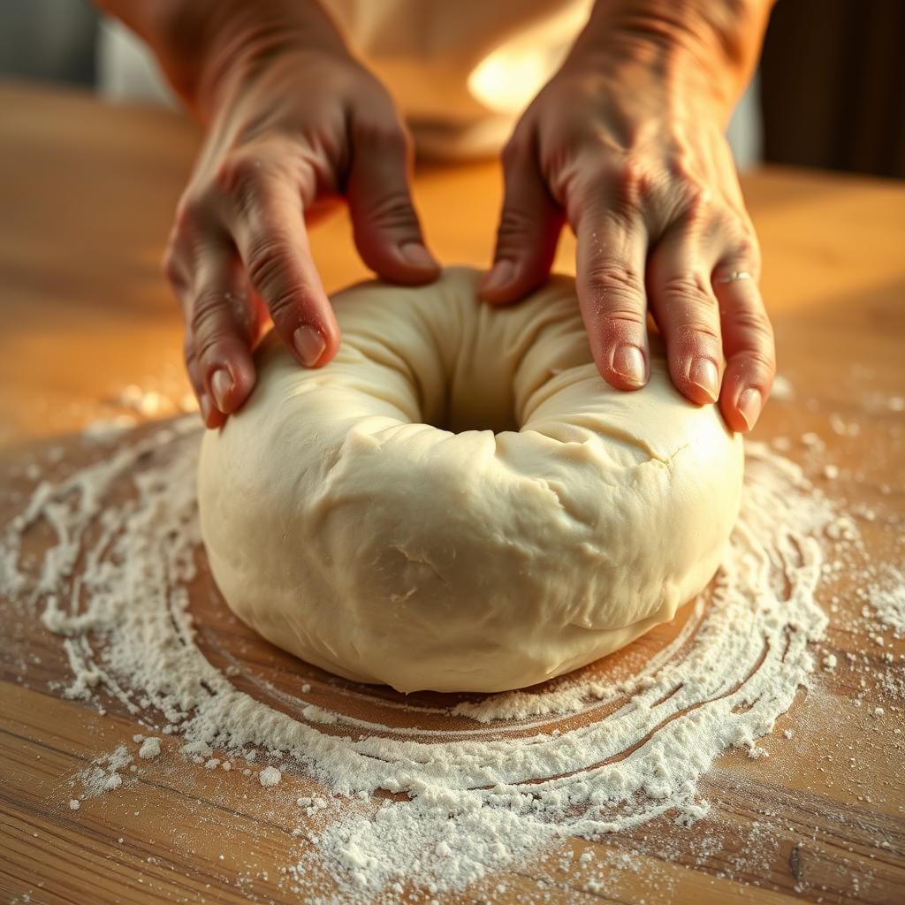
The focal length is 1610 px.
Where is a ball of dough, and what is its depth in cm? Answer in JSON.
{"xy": [460, 494], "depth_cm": 53.7}
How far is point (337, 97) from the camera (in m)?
0.66
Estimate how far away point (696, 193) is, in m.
0.61
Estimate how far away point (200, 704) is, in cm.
57.3
